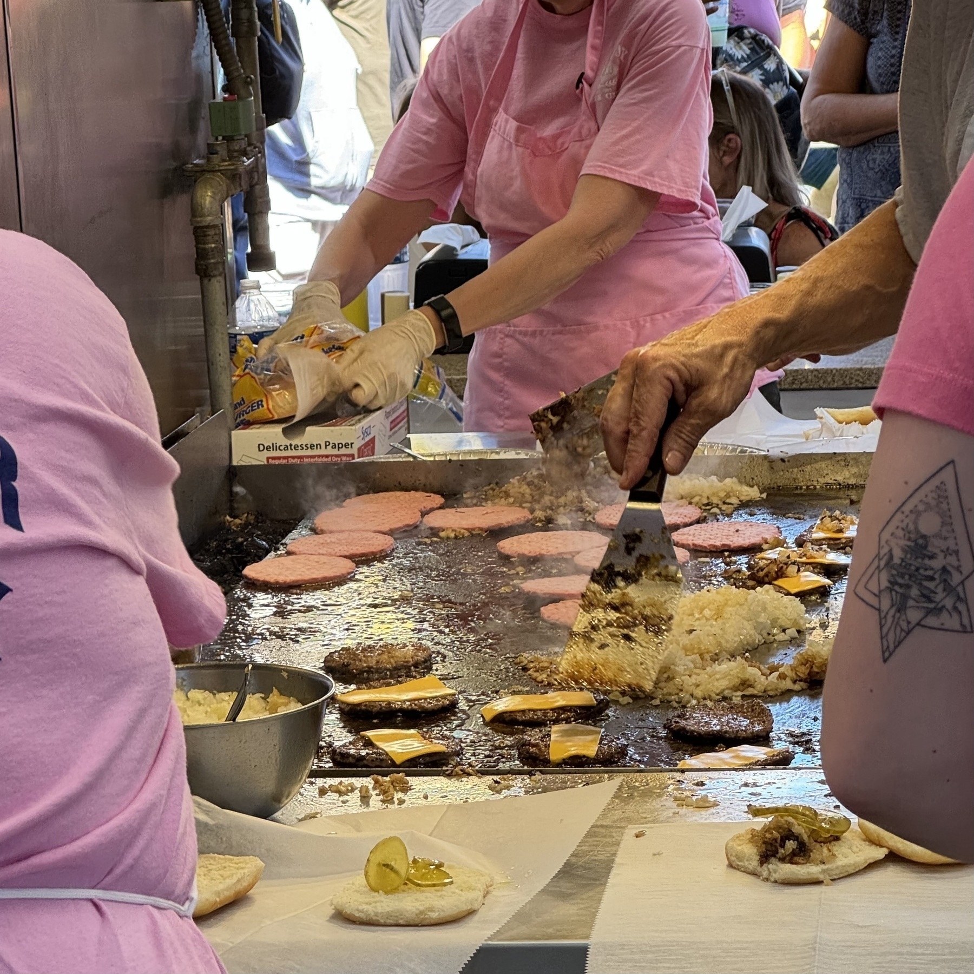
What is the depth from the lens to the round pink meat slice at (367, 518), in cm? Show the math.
Edges: (315, 518), (420, 520)
True size parallel to the image plane ≈ 26.5 cm
Apparent size = √((420 − 315)² + (520 − 518)²) = 105 px
Focal length ≈ 1260 px
Depth = focal length × true size ÷ apparent size = 1260 × 26.5 ÷ 105 = 318.0 cm
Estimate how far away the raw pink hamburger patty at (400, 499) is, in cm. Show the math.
Edges: (355, 497), (443, 504)
True size parallel to the image plane ≈ 23.5 cm
Apparent size = √((443 − 355)² + (504 − 497)²) = 88 px
Depth = focal length × true size ÷ apparent size = 1260 × 23.5 ÷ 88 = 336.5 cm
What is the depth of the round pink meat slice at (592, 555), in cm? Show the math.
Edges: (574, 562), (608, 542)
True size parallel to the image plane ≈ 9.1 cm
Apparent size = √((608 − 574)² + (562 − 542)²) = 39 px
Depth = focal length × true size ÷ apparent size = 1260 × 9.1 ÷ 39 = 294.0 cm
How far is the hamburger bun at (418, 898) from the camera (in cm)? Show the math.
Edges: (331, 905), (492, 884)
True size parallel to the image plane ≈ 18.6 cm
Apparent size = √((492 − 331)² + (905 − 884)²) = 162 px
Depth = focal length × true size ÷ apparent size = 1260 × 18.6 ÷ 162 = 144.7 cm
